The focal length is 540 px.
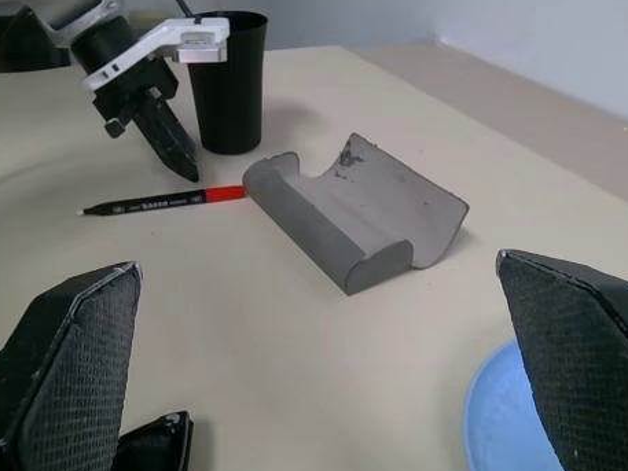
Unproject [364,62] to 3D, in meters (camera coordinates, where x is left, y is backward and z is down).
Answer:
(-0.076, -0.842, -0.263)

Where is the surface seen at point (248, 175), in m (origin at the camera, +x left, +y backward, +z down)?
(0.056, -0.457, -0.051)

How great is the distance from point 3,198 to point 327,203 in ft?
0.872

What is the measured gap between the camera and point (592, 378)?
2.96 inches

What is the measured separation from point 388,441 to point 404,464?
0.014 meters

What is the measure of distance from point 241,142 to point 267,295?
0.217 m

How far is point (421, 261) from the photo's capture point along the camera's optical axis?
0.405 m

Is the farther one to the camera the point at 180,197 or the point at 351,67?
the point at 351,67

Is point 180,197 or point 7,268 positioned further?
point 180,197

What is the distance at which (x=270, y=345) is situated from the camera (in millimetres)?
320

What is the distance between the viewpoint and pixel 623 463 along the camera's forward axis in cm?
7.0

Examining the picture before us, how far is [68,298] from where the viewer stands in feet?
0.237

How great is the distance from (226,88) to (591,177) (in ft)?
1.212

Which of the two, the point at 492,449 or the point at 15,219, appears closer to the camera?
the point at 492,449

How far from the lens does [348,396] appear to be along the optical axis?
29.5 cm

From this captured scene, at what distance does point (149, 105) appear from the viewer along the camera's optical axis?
415 millimetres

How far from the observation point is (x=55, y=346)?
6.4 cm

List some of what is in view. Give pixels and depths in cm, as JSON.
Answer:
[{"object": "case", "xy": [362, 228], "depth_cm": 43.0}]
